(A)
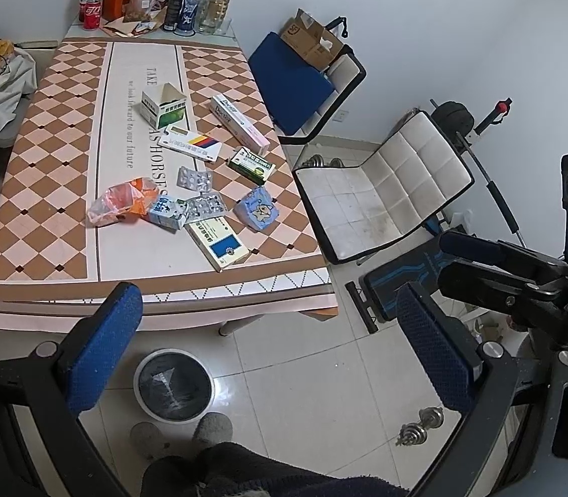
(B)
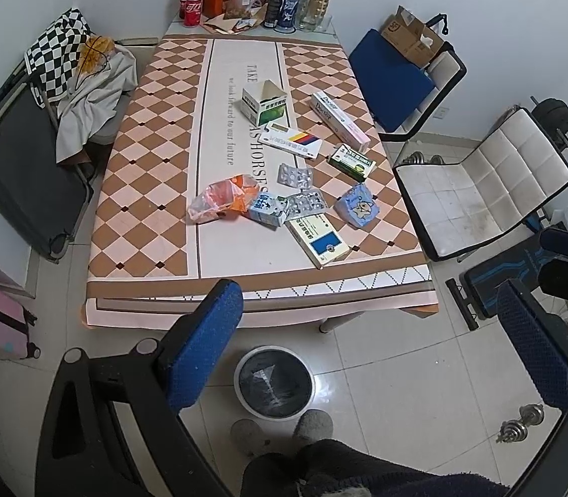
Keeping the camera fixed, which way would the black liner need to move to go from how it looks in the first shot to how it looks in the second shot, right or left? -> right
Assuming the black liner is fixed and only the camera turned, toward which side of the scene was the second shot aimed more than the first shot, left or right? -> left
